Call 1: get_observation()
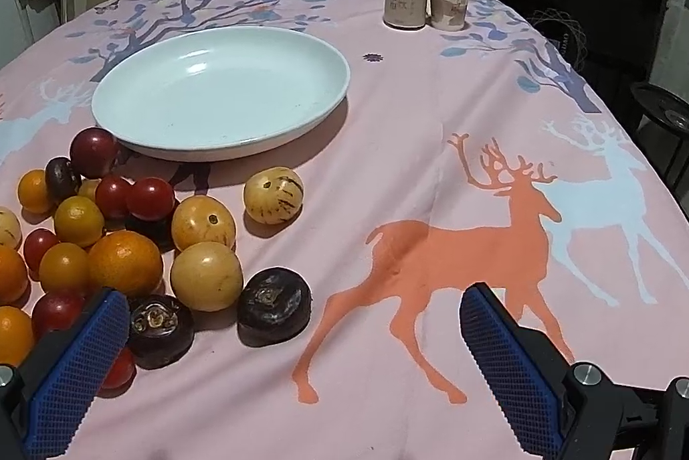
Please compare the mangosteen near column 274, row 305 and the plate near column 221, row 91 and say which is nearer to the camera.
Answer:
mangosteen
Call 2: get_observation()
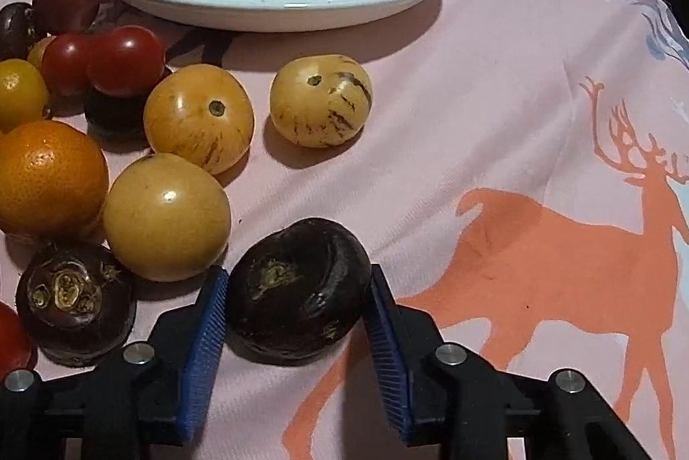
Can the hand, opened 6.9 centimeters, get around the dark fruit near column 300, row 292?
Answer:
yep
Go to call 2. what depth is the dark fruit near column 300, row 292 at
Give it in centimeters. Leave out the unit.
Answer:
10.5
